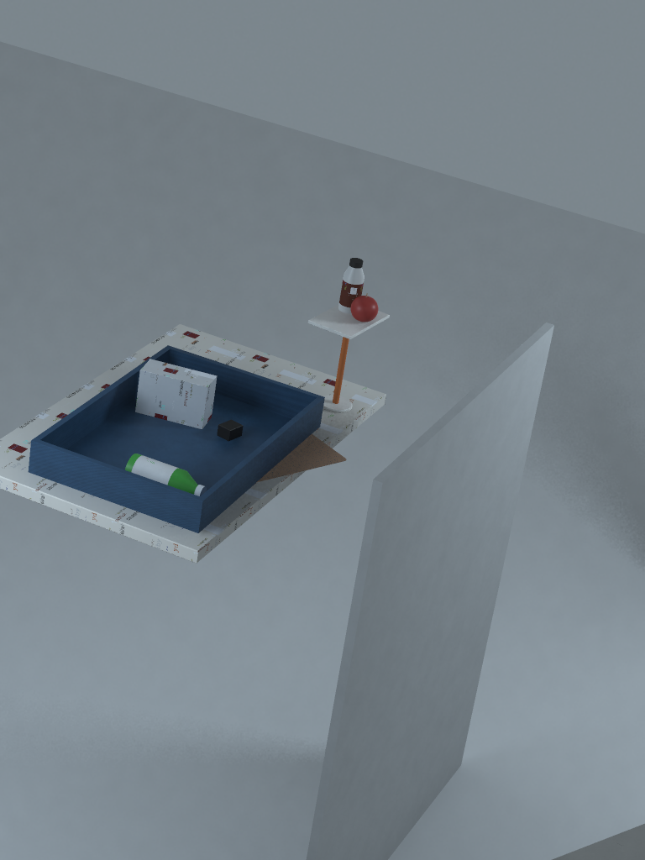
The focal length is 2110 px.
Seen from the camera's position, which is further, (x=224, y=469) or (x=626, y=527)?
(x=626, y=527)

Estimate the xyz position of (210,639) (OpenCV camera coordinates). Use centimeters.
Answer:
(-29.8, 55.7, 561.1)

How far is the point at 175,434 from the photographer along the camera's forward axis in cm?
461.9

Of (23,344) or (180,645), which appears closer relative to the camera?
(180,645)

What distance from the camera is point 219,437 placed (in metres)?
4.63

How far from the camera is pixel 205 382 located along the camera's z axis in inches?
182.25

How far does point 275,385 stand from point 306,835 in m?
1.06

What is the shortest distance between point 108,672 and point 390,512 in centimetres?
159.5

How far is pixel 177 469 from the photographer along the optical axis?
14.240ft

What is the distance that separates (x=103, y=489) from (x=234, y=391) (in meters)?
0.59

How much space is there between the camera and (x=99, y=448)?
451.4 centimetres

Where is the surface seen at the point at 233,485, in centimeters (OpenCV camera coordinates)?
(-18.5, 11.4, 435.6)

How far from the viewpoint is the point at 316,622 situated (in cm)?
576.1

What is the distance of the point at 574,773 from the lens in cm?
530.6

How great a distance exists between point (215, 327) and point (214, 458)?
2880 millimetres

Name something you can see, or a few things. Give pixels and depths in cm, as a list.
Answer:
- box (175, 394): 463.9 cm

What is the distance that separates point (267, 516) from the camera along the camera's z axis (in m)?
6.25

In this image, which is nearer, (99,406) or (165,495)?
(165,495)
